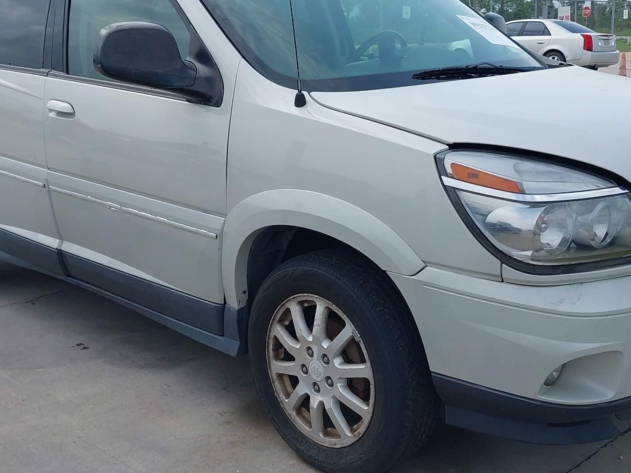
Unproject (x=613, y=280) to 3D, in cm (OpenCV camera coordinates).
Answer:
(84, 12, 255)

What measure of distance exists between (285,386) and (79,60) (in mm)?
1725

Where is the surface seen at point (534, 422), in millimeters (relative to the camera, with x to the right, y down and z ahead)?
(640, 543, 2649)

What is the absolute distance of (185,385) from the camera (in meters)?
3.94

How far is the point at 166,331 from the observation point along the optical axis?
454 cm

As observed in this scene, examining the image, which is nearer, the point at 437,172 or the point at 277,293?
the point at 437,172

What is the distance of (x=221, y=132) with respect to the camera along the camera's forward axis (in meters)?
3.24

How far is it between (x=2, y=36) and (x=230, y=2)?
158cm

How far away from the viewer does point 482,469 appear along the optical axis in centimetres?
322

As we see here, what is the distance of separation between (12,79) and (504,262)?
2.73m

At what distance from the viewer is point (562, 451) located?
3338 millimetres

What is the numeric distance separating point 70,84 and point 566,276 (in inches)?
93.5

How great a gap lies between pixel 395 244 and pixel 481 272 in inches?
11.4

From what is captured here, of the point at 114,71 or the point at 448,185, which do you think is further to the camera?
the point at 114,71

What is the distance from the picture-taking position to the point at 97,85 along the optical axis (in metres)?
3.79

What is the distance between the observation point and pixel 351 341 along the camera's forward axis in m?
2.98

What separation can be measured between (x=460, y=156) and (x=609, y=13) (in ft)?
145

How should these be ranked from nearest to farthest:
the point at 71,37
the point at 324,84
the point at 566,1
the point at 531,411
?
the point at 531,411 < the point at 324,84 < the point at 71,37 < the point at 566,1

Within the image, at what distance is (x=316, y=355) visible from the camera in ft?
10.1

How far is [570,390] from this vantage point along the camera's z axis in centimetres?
258

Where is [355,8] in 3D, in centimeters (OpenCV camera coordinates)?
(17, -95, 375)

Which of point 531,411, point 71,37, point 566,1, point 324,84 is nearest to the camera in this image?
point 531,411

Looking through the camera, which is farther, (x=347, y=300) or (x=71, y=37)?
(x=71, y=37)
